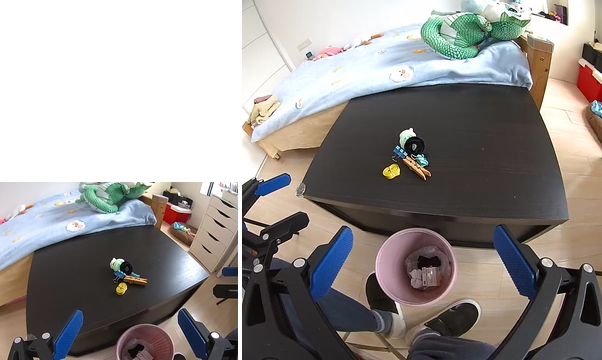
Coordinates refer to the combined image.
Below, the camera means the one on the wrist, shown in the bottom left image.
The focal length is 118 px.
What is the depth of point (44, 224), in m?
0.471
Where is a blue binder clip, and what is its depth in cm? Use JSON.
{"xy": [119, 275], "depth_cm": 30.1}
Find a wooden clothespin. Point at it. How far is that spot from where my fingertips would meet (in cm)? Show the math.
Where the fingertips would meet: at (130, 309), depth ≈ 13.1 cm
Wooden clothespin: at (136, 280), depth ≈ 30.1 cm
Forward = object depth − fingertip depth = 30.1 − 13.1 = 17.0 cm
Right of the fingertips ≈ 1.4 cm
Down from the fingertips ≈ -3.0 cm
Total distance = √(forward² + right² + down²) = √(17.0² + 1.4² + (-3.0)²) = 17.3 cm
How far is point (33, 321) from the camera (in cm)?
20.1
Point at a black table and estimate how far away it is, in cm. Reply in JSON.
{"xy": [83, 282], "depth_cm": 29.4}
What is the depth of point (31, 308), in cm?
22.1
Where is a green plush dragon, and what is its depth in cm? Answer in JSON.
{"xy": [110, 196], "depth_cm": 48.7}
